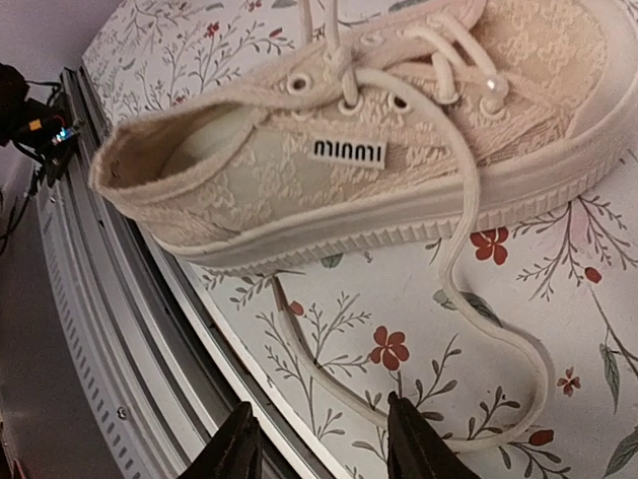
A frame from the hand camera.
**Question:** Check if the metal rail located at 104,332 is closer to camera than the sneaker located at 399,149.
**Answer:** No.

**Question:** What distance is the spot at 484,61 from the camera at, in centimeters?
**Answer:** 9.3 cm.

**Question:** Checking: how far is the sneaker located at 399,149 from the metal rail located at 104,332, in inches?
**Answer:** 10.0 in.

